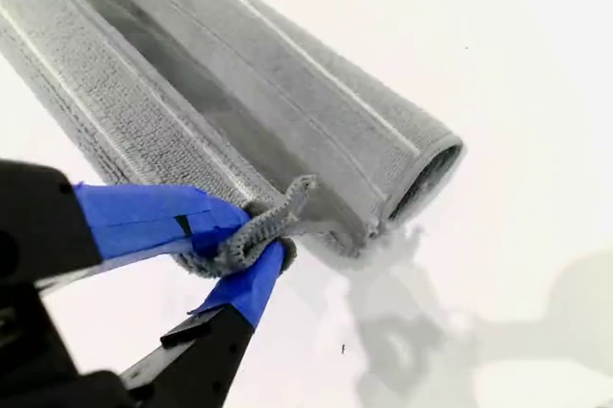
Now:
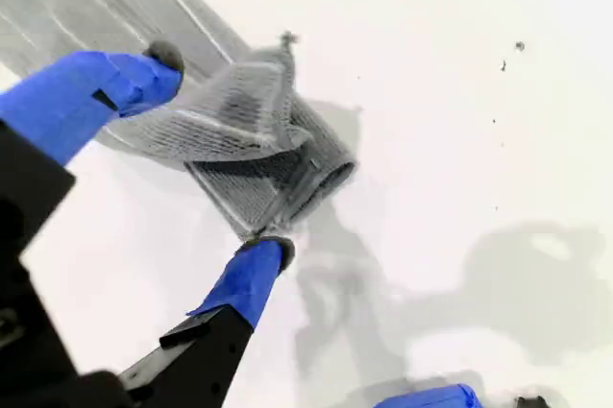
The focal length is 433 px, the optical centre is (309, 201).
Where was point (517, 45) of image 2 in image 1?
out of view
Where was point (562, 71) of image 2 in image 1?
out of view
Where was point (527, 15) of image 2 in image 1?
out of view
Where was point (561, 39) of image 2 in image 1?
out of view
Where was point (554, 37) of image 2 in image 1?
out of view
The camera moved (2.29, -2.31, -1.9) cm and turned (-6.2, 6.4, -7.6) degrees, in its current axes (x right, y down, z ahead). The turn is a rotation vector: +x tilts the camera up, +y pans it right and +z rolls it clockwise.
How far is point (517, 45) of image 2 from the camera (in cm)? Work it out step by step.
In image 1: out of view, so can't triangulate
Depth ≈ 17.7 cm
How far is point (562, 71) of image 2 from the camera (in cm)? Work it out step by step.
In image 1: out of view, so can't triangulate
Depth ≈ 17.2 cm
